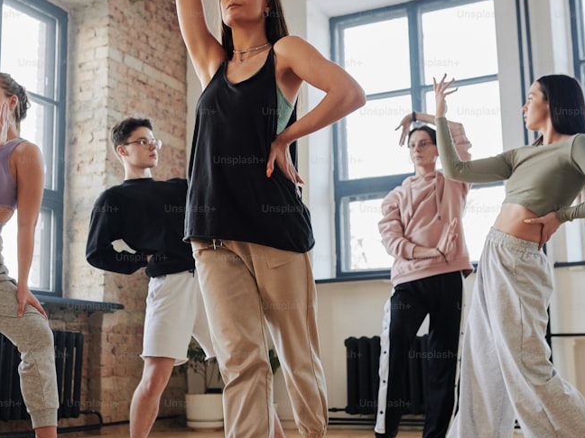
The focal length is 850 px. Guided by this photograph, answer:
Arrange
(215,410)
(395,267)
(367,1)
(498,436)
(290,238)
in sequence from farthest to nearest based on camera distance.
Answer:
(367,1), (215,410), (395,267), (498,436), (290,238)

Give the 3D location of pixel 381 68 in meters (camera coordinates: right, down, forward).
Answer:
(0.69, -1.17, 6.68)

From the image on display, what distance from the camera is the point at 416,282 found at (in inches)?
144

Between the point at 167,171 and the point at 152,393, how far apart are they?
3.36m

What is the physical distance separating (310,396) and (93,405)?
3.69m

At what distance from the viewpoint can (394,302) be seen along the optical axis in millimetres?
3684

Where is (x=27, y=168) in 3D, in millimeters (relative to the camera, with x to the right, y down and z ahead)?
(-862, -163, 2730)

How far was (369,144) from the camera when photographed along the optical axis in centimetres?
661

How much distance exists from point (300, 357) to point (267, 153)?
498 millimetres

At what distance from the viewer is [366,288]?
591 centimetres

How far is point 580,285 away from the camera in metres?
5.32

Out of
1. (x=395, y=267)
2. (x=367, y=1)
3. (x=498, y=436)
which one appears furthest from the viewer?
(x=367, y=1)

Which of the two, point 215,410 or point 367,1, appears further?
point 367,1

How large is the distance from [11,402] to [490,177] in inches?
119

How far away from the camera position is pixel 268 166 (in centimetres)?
197

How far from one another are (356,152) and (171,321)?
12.2 feet

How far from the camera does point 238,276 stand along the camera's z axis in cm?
198

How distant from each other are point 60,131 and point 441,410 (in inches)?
137

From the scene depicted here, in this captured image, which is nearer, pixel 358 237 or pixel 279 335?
pixel 279 335

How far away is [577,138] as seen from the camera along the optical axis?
2597mm

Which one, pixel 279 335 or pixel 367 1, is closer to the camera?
pixel 279 335

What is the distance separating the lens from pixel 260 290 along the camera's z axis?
78.7 inches

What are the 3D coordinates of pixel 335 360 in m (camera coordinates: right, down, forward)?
(0.29, 0.98, 5.92)
